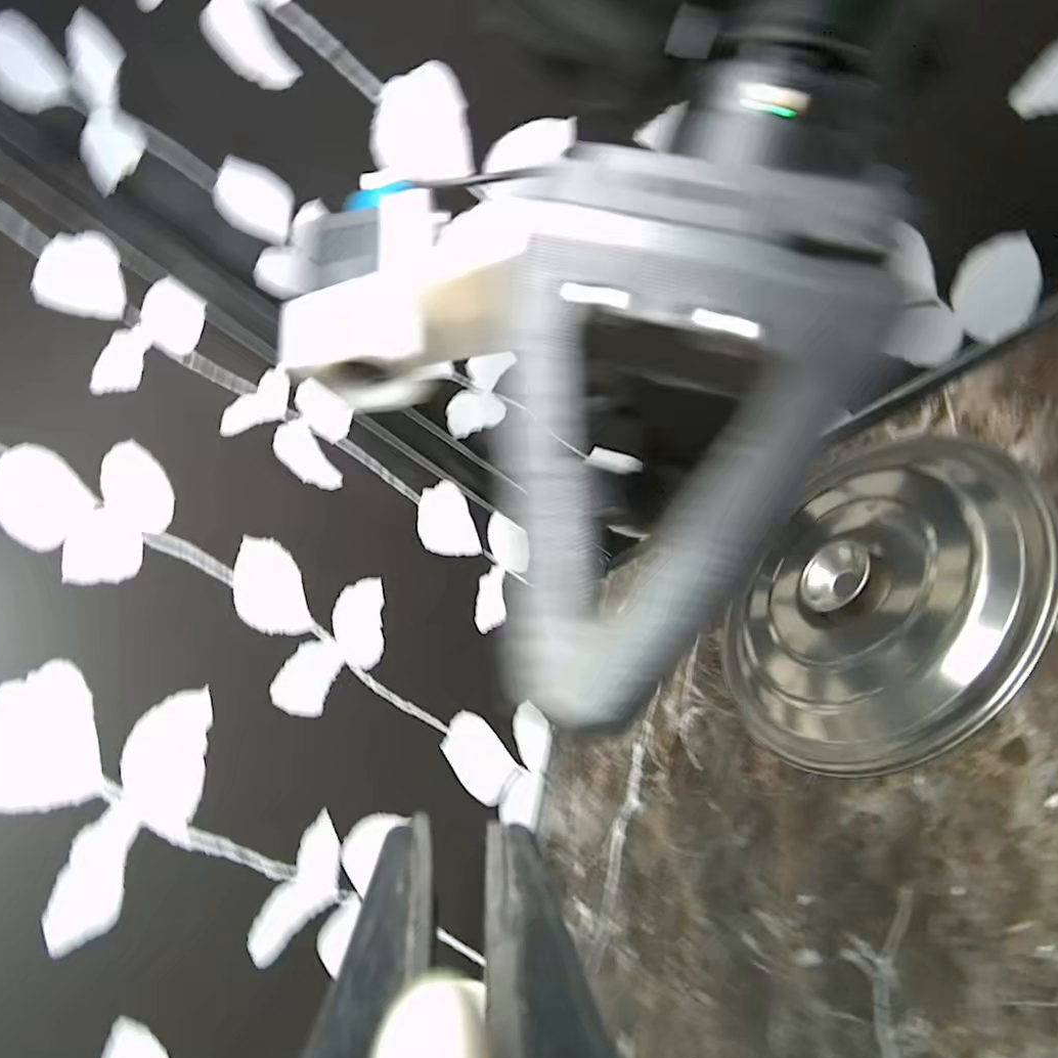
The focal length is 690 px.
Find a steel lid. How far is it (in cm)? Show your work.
Position in the image: (897, 608)
Edges: (802, 766), (997, 451)
Size in pixels = √((997 - 802)² + (766 - 451)²) = 370 px
Physical size ≈ 25.3 cm
Distance from the camera = focal length × physical size / size in pixels = 690 × 25.3 / 370 = 47.2 cm
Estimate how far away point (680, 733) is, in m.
0.616
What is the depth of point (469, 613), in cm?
85.1
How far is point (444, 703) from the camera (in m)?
0.781
